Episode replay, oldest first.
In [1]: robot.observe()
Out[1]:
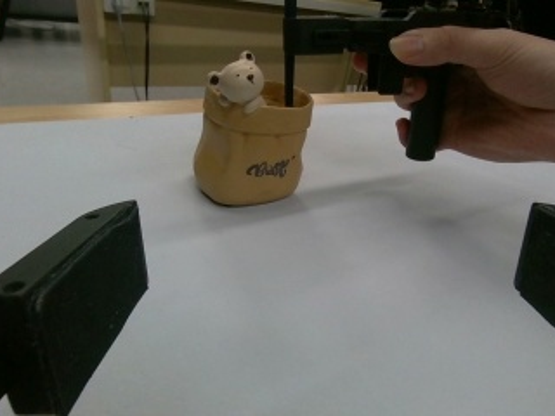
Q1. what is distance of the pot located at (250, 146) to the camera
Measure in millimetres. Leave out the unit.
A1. 256

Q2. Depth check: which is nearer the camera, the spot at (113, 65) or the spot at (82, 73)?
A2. spot at (113, 65)

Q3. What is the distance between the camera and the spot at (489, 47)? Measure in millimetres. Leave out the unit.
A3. 224

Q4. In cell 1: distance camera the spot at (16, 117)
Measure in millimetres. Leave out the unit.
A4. 402

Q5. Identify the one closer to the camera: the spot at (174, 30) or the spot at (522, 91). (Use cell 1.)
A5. spot at (522, 91)

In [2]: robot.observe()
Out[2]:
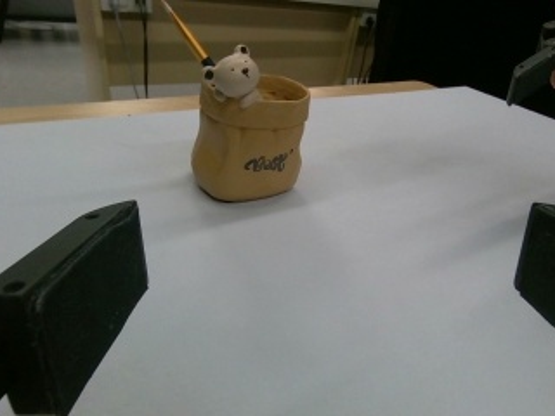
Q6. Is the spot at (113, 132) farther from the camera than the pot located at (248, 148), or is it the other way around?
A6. spot at (113, 132)

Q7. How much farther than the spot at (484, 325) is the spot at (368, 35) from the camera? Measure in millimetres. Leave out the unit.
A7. 1688

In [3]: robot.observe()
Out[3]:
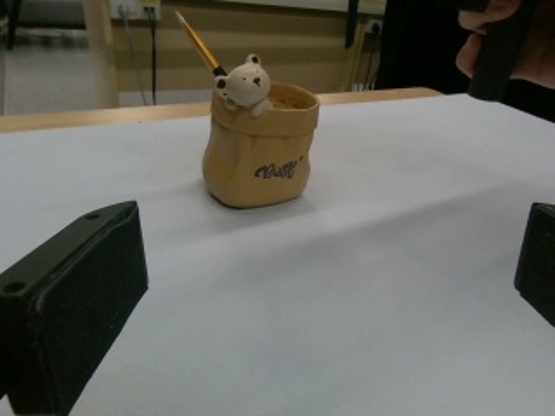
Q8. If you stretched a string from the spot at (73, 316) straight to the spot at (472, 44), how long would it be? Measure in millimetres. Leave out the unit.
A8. 288

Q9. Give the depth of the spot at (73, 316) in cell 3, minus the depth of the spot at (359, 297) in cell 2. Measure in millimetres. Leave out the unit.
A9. -147

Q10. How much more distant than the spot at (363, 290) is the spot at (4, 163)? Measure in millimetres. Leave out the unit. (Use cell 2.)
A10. 72

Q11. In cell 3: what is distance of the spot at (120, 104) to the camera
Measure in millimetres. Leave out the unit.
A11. 1545

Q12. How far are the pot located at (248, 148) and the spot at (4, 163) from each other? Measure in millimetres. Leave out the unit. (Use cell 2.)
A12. 191

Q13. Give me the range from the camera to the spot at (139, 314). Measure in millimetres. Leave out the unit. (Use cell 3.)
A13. 195

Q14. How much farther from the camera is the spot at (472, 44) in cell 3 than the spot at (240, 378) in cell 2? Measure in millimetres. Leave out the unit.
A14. 89

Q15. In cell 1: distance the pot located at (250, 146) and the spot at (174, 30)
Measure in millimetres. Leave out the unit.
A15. 1443

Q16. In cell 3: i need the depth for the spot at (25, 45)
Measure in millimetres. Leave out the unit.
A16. 3198

